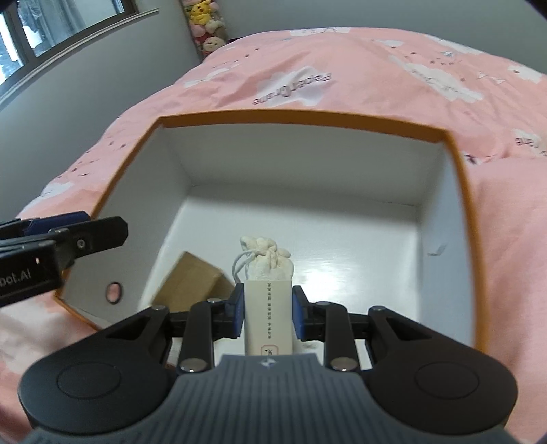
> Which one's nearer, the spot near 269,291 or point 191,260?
the spot near 269,291
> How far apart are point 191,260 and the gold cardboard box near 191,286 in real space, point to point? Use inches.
about 0.9 inches
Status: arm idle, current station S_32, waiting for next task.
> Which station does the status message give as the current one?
S_32
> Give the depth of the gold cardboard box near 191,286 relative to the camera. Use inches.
about 7.8 inches
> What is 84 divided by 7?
84 divided by 7 is 12.
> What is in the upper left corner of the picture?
A window
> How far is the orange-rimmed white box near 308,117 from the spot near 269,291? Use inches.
about 5.8 inches
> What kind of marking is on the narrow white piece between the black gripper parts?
Thin lines running along it
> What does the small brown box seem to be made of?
Cardboard
